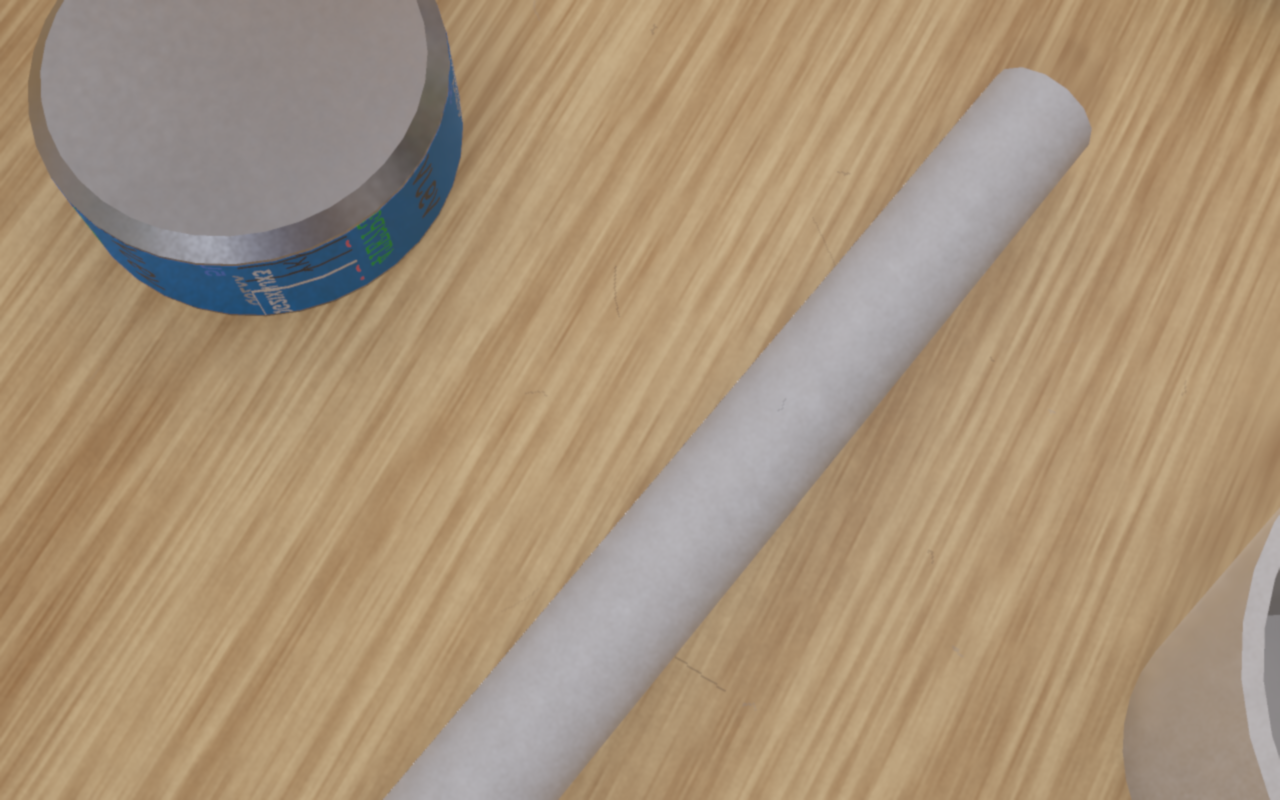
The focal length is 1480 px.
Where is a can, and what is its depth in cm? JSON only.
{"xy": [249, 140], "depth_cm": 29.1}
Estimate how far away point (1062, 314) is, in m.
0.319
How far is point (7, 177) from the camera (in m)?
0.326
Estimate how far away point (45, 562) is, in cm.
29.9
